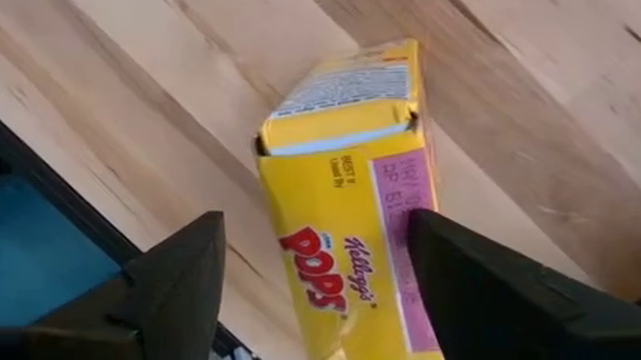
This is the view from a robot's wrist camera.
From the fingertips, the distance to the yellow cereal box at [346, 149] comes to 2.0 cm.
